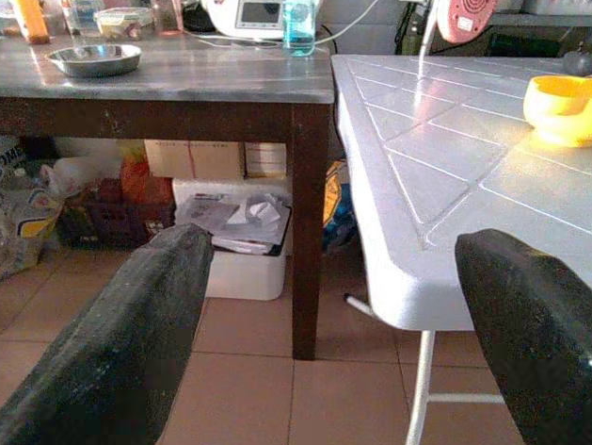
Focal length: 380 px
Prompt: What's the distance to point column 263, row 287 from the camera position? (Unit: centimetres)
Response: It's 110.6 cm away.

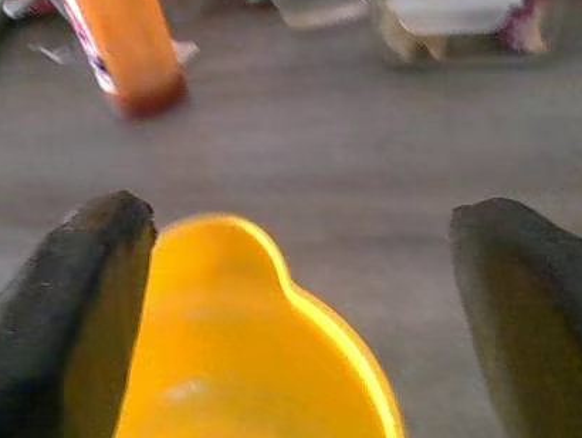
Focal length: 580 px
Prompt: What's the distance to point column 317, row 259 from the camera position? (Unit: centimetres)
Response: It's 22.5 cm away.

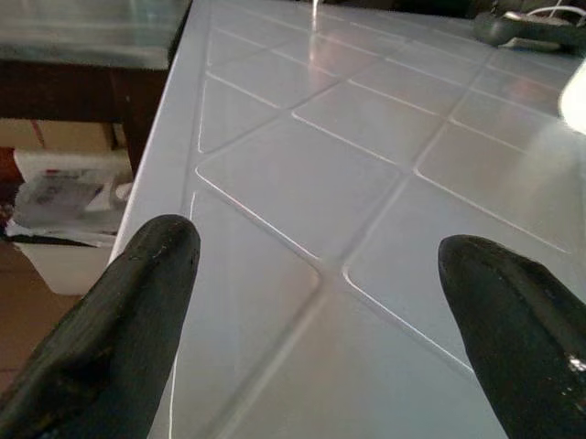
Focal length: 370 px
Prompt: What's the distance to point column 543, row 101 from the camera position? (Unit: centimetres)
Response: It's 39.3 cm away.

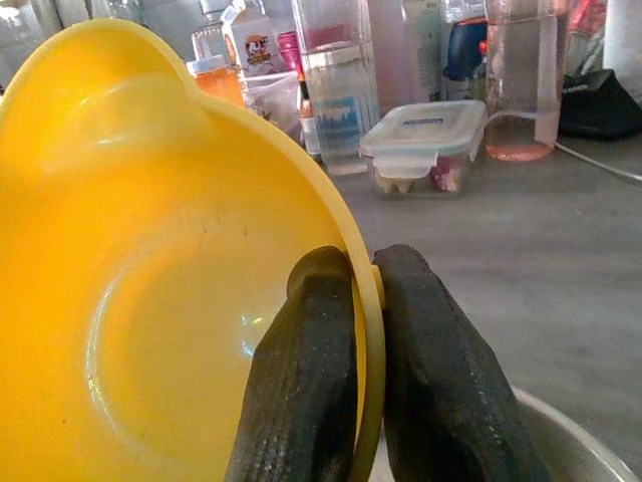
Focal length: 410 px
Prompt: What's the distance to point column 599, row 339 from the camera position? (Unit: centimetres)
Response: It's 22.4 cm away.

